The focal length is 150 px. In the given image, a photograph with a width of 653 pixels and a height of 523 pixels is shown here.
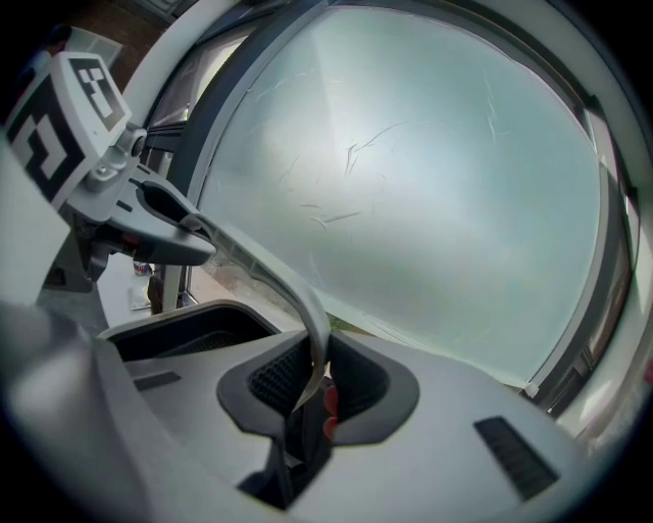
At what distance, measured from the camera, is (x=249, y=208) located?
16.09 inches

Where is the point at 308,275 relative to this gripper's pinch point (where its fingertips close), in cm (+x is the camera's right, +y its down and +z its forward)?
(-3.6, -0.9, 28.1)

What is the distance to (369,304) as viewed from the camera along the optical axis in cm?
35.8

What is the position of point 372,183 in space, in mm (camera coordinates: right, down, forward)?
(105, -166, 316)

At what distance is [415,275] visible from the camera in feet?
1.054

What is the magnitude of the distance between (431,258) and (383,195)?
0.584ft

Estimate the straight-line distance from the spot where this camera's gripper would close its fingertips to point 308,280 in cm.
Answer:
28.6

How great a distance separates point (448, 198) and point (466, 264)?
6.17 inches

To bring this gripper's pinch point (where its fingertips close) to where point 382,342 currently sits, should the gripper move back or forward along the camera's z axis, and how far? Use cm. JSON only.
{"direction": "back", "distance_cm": 2.7}

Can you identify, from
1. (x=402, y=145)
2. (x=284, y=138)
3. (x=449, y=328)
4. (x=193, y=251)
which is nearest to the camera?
(x=193, y=251)

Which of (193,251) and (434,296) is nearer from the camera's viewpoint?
(193,251)

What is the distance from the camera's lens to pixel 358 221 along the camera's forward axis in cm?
33.7

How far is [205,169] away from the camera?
427 millimetres

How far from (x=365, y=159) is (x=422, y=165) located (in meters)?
0.131

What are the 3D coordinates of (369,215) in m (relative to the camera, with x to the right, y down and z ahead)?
(0.098, -0.095, 0.328)

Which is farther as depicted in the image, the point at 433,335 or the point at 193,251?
the point at 433,335

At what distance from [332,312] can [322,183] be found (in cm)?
32.0

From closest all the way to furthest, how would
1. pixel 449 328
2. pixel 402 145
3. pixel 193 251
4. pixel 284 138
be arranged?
pixel 193 251 → pixel 402 145 → pixel 449 328 → pixel 284 138

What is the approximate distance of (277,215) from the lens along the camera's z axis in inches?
15.22

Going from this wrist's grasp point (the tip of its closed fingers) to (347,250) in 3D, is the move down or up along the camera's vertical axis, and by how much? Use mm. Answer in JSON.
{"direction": "up", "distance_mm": 70}

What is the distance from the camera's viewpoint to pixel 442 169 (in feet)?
0.885

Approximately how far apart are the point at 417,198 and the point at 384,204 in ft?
0.253

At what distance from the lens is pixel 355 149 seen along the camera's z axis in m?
0.313

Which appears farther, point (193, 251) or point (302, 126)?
point (302, 126)

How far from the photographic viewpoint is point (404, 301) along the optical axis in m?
0.336

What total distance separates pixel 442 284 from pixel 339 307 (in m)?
0.257

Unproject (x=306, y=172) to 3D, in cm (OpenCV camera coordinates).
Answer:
(-4.7, -21.1, 35.0)
